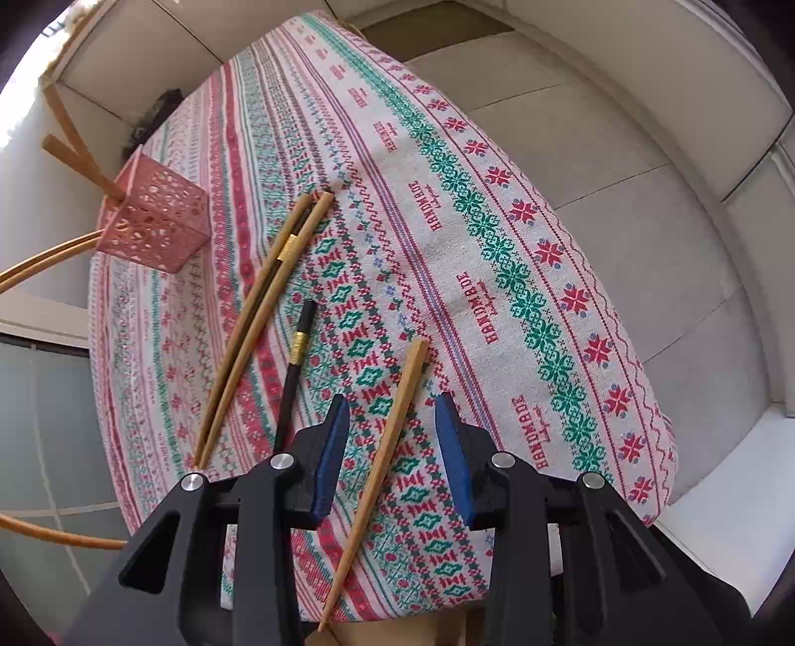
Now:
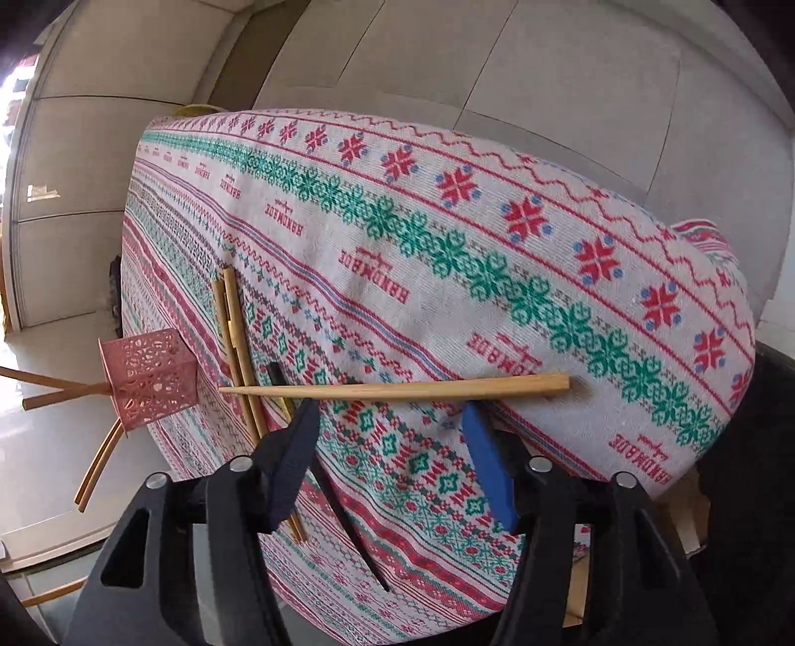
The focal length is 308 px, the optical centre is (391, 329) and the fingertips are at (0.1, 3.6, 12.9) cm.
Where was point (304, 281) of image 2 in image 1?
[408, 265]
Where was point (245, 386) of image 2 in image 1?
[263, 300]
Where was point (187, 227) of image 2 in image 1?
[300, 125]
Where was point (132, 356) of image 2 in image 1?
[155, 185]
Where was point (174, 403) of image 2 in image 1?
[157, 258]
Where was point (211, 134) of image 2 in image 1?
[390, 77]
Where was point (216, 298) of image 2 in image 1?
[294, 207]
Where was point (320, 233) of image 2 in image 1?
[453, 245]
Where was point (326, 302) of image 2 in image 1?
[420, 296]
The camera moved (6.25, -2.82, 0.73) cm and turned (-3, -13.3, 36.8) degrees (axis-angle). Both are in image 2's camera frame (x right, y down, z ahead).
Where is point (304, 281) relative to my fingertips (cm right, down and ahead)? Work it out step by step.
Same point in image 1: (408, 265)
Lens distortion: small
With the camera's turn undone = (408, 265) rotated by (3, 13.3, -36.8) degrees = (428, 227)
Shift in x = 428 - 304 = 124 px
Pixels from centre = 428 - 391 = 37 px
Depth = (focal length * move right - pixels from centre * move ahead) / shift = (308 * 6.25 - 37 * 0.73) / 124 = (1925 - 27.01) / 124 = 1897.99 / 124 = 15.3 cm
Right of the camera ~ -4.5 cm
Down from the camera ~ -2.5 cm
From the fingertips = (right, down, depth) - fingertips = (-4.5, -2.5, 15.3) - (0.1, 3.6, 12.9) = (-4.6, -6.1, 2.4) cm
Between the fingers? no
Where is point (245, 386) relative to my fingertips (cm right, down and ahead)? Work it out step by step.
Same point in image 1: (263, 300)
Lens distortion: too large to triangulate
Estimated depth ~ 19.0 cm
Right of the camera ~ -10.0 cm
Down from the camera ~ 3.8 cm
From the fingertips = (right, down, depth) - fingertips = (-10.0, 3.8, 19.0) - (0.1, 3.6, 12.9) = (-10.1, 0.2, 6.1) cm
Between the fingers? no
